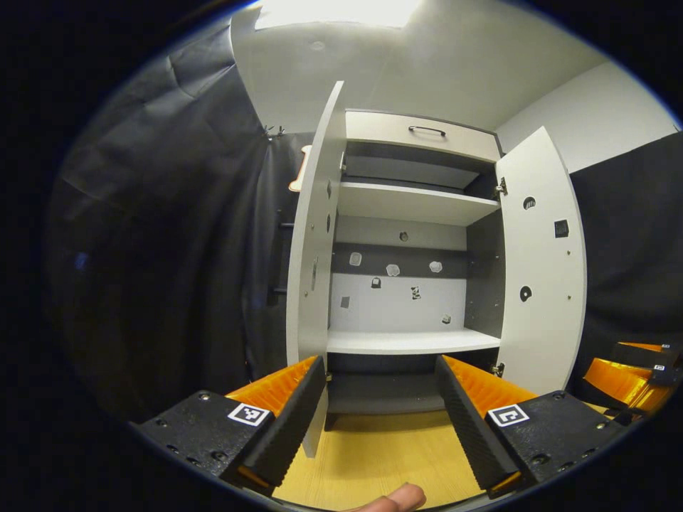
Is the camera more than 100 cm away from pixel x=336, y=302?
No
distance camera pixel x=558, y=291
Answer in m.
0.277 m
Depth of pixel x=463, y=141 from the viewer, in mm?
540 mm
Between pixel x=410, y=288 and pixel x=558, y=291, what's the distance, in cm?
52.4 cm
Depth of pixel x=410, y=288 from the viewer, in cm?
77.2 cm
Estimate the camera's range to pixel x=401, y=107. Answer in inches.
61.6 in
